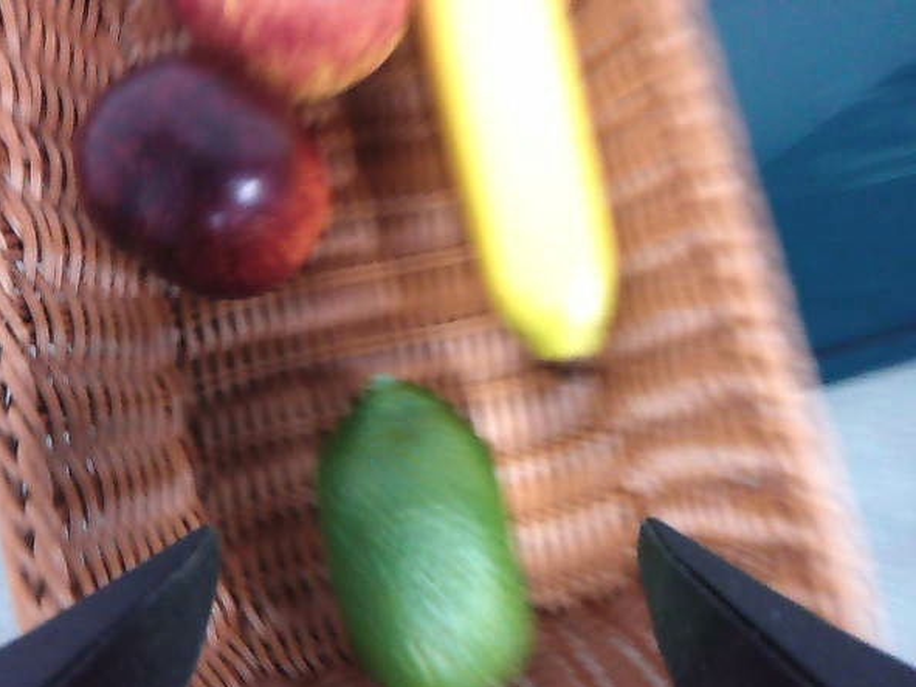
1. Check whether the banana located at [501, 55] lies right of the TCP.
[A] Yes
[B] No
A
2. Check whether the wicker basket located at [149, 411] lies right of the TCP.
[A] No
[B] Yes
A
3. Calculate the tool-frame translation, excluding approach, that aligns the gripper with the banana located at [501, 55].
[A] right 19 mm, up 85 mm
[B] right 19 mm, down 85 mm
A
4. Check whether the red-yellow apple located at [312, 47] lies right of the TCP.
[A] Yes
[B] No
B
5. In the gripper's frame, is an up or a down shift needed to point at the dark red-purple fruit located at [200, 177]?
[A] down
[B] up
B
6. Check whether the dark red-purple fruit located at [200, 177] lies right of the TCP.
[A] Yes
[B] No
B
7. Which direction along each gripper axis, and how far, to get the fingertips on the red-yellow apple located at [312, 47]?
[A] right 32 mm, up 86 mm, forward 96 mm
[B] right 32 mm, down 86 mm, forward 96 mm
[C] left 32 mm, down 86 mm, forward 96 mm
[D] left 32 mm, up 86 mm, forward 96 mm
D
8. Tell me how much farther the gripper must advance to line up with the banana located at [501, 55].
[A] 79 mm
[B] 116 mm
B
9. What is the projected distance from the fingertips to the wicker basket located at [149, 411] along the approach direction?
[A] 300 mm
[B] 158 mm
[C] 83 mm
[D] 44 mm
C
